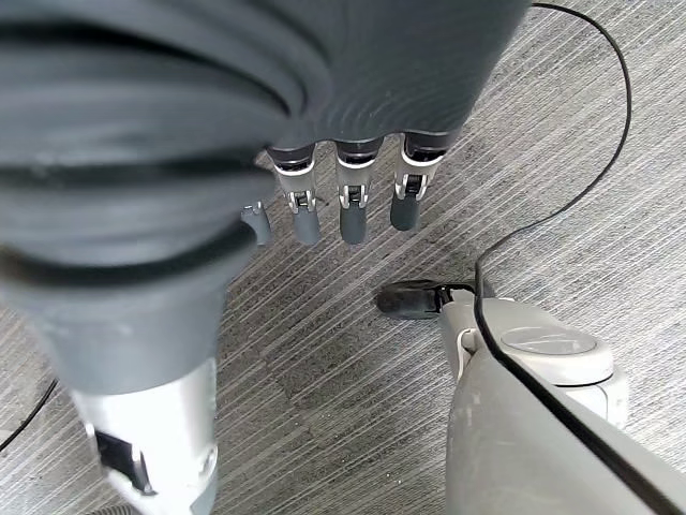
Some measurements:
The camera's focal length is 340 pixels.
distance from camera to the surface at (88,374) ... 2.0 inches
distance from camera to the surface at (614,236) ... 20.7 inches
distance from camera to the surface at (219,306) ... 2.7 inches
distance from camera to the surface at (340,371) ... 25.6 inches
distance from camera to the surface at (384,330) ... 24.6 inches
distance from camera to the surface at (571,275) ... 21.4 inches
